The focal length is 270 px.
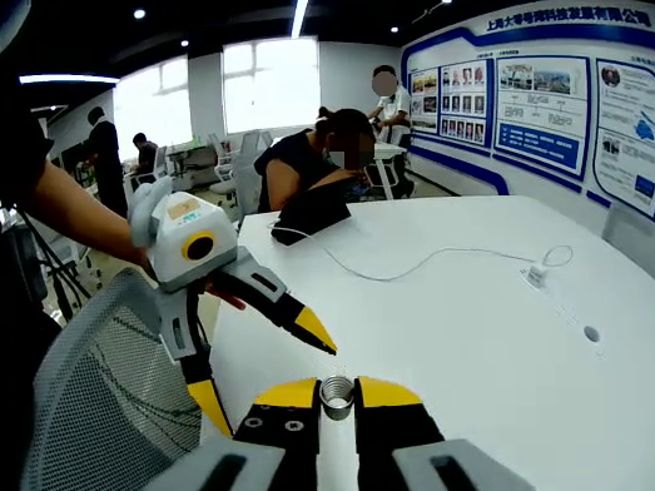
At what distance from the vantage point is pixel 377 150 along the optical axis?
209.8 cm

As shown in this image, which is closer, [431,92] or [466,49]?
[466,49]

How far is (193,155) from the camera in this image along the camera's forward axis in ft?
13.223

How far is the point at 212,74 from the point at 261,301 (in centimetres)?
487.7

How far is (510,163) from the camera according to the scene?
2150 millimetres

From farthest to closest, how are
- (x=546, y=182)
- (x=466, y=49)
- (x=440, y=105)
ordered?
(x=440, y=105) → (x=466, y=49) → (x=546, y=182)

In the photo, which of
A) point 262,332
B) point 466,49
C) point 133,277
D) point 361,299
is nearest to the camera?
point 133,277

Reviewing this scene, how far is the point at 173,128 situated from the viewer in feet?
12.467

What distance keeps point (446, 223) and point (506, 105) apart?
2391mm

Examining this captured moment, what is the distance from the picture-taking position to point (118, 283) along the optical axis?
23.9cm

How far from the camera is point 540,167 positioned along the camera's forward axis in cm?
175.8

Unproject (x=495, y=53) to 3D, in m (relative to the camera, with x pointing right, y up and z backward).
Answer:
(1.726, 2.071, -1.802)

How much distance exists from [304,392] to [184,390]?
288mm

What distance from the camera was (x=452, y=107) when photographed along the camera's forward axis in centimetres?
287.1

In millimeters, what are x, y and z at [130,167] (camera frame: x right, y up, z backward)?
(-3082, 1246, -3158)

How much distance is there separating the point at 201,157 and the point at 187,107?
0.990 meters

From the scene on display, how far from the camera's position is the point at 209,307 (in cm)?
159.0

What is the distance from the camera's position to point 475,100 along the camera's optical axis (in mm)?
2409

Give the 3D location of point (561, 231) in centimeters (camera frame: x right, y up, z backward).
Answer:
(77.0, 5.7, -61.7)

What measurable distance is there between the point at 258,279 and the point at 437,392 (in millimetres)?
235

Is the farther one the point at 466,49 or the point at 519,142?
the point at 466,49

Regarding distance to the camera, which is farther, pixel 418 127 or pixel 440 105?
pixel 418 127

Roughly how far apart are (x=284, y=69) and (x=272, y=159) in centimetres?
390.2
